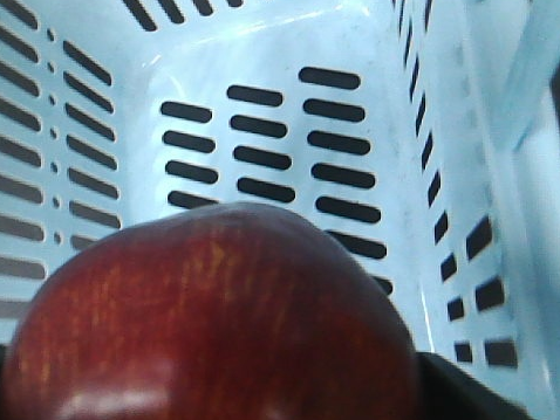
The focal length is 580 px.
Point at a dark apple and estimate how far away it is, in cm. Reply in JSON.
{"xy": [210, 383], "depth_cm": 8.0}
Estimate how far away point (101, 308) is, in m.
0.090
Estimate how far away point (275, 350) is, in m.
0.083
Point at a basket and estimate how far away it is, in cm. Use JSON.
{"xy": [69, 114], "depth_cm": 26.9}
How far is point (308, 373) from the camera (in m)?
0.083
